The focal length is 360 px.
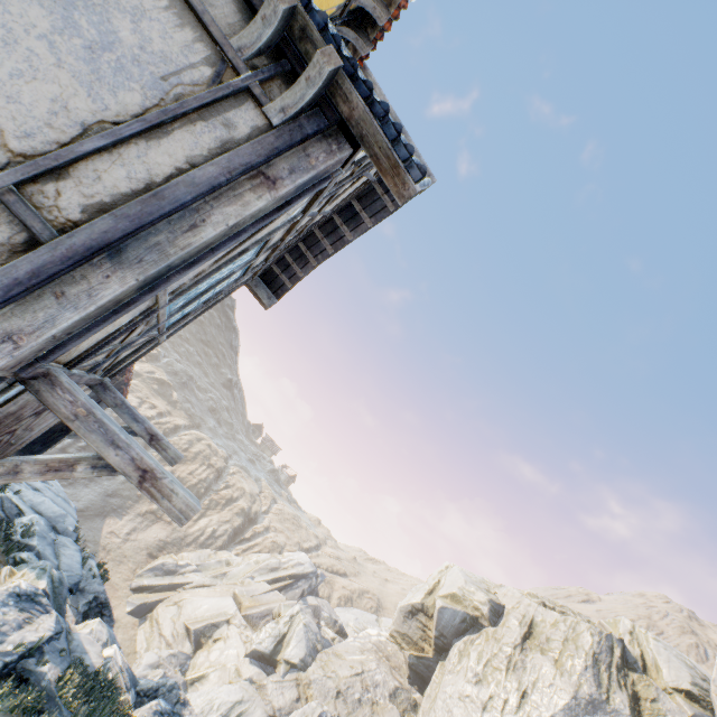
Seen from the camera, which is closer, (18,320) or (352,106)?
(18,320)

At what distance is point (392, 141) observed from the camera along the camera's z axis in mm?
2893

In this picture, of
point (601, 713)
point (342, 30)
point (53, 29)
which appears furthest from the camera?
point (601, 713)

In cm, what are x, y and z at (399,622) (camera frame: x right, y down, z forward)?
(351, 2268, 3081)

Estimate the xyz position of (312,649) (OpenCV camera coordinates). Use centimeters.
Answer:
(-357, 2233, 2753)

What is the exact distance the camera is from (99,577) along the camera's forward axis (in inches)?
376

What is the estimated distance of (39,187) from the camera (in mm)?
2092

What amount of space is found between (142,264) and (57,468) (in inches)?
61.6

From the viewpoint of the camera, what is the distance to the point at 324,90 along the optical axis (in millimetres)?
2832

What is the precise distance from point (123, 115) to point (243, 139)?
2.49 feet

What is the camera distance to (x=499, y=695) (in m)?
21.5

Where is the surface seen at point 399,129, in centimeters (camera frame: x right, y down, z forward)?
(33, -183, 287)

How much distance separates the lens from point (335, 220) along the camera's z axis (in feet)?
21.5

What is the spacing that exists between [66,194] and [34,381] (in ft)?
4.20

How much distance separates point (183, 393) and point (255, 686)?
5131 centimetres

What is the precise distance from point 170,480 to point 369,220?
5.37m

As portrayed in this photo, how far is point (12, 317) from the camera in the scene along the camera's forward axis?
2020mm

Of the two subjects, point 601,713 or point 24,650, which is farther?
point 601,713

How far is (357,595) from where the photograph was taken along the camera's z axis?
49531mm

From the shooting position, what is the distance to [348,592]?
4900cm

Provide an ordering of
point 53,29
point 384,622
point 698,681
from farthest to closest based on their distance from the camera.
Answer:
point 384,622 → point 698,681 → point 53,29

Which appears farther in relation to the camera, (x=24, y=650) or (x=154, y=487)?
(x=24, y=650)

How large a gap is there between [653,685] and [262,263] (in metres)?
31.2
